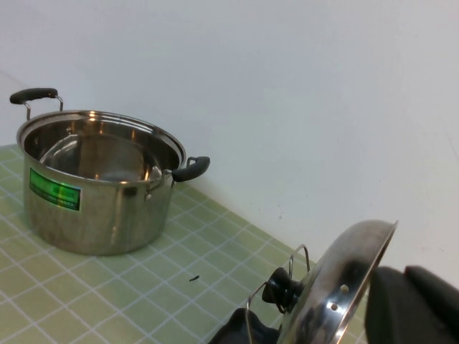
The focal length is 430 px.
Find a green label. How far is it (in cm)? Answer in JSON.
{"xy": [59, 193], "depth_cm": 54.0}
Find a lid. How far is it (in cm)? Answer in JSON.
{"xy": [320, 314], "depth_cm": 32.9}
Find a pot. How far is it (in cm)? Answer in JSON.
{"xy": [102, 171], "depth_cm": 71.8}
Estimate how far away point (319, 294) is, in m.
0.338
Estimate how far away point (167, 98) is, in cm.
80.7
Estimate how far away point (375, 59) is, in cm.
58.3
